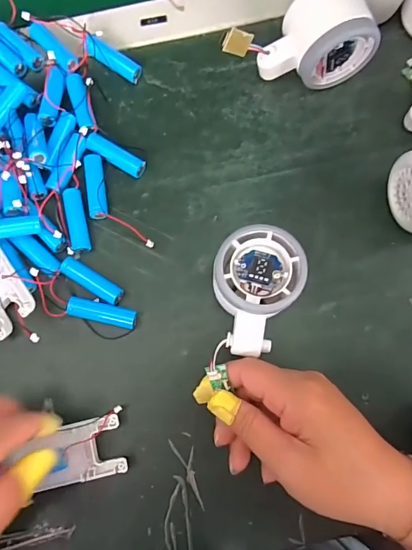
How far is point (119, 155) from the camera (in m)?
0.316
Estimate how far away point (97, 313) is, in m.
0.292
